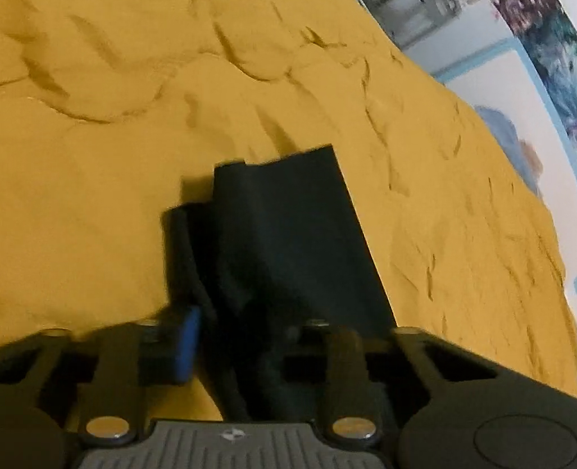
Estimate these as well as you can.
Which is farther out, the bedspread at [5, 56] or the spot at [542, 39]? The spot at [542, 39] is the more distant one.
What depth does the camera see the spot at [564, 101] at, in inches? It's roughly 55.0 inches from the lens.
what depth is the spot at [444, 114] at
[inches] Around 27.4 inches.
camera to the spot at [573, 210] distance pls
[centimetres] It's 145.5 centimetres away.
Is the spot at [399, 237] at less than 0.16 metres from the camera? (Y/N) N
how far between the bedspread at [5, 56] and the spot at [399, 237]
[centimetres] It's about 32.8 centimetres.
